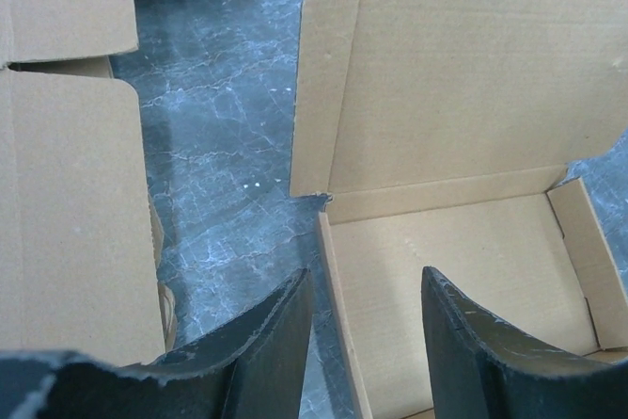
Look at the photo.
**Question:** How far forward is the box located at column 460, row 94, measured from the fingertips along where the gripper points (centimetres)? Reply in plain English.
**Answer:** The fingertips would draw even with the box located at column 460, row 94 after a forward move of 10.8 cm.

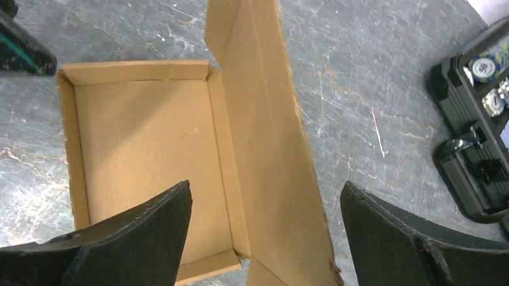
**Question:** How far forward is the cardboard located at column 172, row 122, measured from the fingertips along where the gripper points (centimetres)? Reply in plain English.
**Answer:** The fingertips would draw even with the cardboard located at column 172, row 122 after a forward move of 12.9 cm.

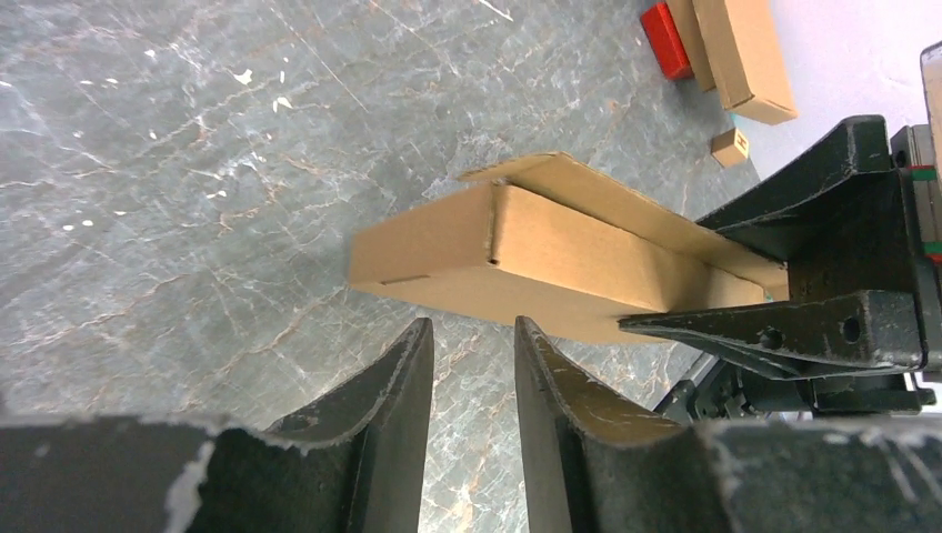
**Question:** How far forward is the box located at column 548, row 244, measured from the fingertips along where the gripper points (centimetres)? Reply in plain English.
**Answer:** The fingertips would draw even with the box located at column 548, row 244 after a forward move of 3.8 cm.

